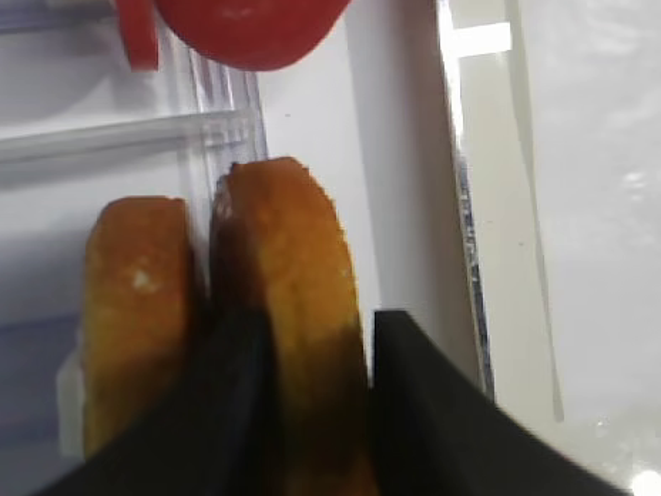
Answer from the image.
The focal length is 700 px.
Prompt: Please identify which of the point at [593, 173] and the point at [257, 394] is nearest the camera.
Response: The point at [257, 394]

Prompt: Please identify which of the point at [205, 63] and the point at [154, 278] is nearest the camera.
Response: The point at [154, 278]

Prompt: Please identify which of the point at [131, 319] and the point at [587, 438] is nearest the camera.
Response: The point at [131, 319]

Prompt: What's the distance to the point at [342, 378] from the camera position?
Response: 0.110 metres

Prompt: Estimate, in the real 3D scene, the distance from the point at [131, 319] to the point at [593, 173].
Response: 0.167 metres

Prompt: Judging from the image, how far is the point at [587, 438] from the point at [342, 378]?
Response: 0.158 metres

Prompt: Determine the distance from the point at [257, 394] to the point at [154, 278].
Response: 0.030 metres

